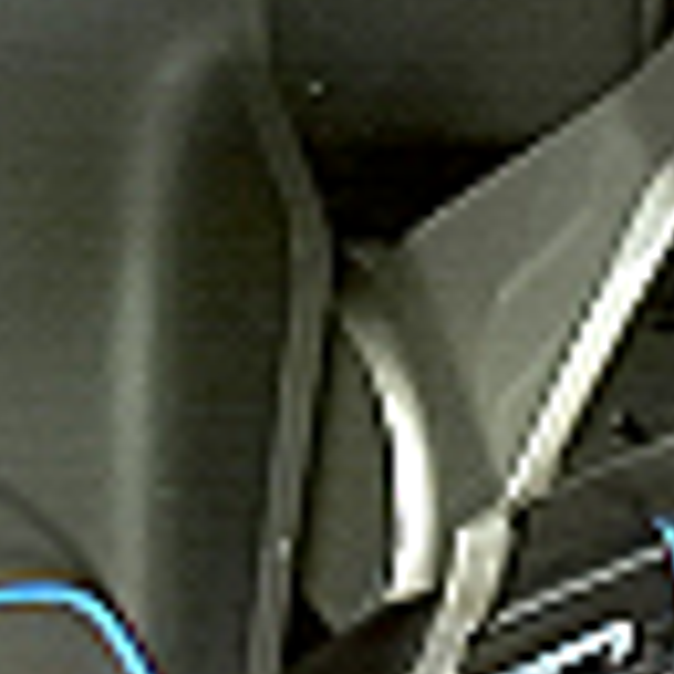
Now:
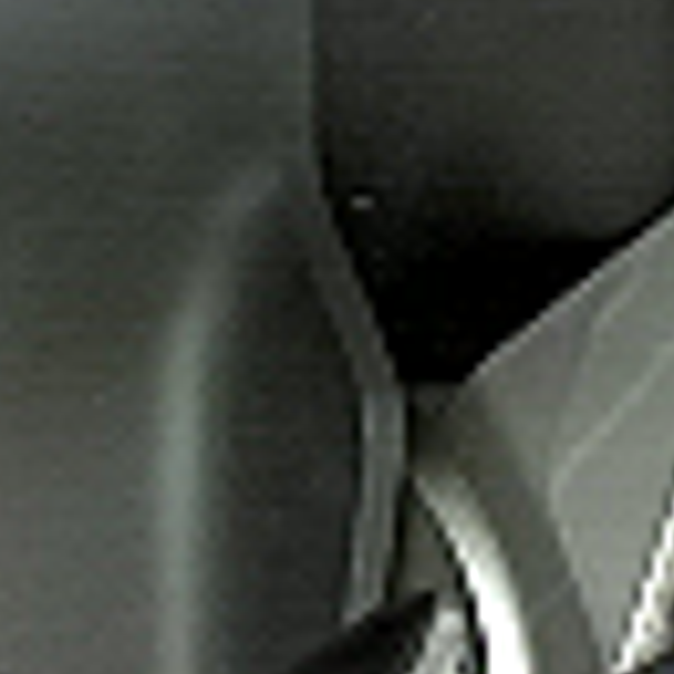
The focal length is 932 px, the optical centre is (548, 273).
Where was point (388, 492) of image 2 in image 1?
[316, 331]
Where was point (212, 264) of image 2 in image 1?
[162, 117]
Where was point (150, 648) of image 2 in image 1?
[99, 463]
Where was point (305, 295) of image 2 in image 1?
[244, 149]
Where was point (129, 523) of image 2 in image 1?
[83, 346]
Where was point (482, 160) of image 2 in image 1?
[425, 61]
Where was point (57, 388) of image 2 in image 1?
[20, 215]
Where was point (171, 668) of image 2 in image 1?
[118, 484]
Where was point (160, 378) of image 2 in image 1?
[113, 217]
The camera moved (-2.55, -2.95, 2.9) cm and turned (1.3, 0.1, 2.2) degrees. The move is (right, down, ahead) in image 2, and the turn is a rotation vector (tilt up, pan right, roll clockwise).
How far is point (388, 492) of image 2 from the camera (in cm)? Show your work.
Match in image 1: (316, 331)
Lens distortion: small
Corrected for the turn = (316, 331) rotated by (-1.3, -0.1, -2.2) degrees = (317, 361)
Shift in y = 361 - 492 = -131 px
Pixels from centre = 361 - 273 = 88 px
Depth = (focal length · move down - pixels from centre · move ahead) / shift = (932 · (-2.95) - 88 · 2.9) / (-131) = (-2749.4 - 255.2) / (-131) = -3004.6 / (-131) = 22.9 cm
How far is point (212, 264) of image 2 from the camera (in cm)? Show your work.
Match in image 1: (162, 117)
Lens distortion: small
Corrected for the turn = (162, 117) rotated by (-1.3, -0.1, -2.2) degrees = (156, 153)
Shift in y = 153 - 264 = -111 px
Pixels from centre = 153 - 273 = -120 px
Depth = (focal length · move down - pixels from centre · move ahead) / shift = (932 · (-2.95) - (-120) · 2.9) / (-111) = (-2749.4 - (-348)) / (-111) = -2401.4 / (-111) = 21.6 cm
